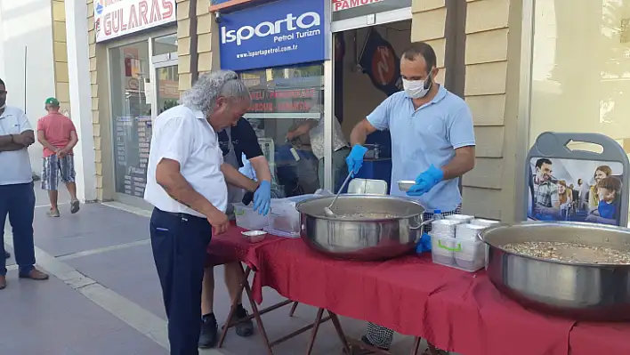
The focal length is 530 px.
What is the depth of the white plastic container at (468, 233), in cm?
201.2
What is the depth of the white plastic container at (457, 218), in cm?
216.8
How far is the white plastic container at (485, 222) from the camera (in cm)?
211.4
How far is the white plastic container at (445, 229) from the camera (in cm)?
207.8
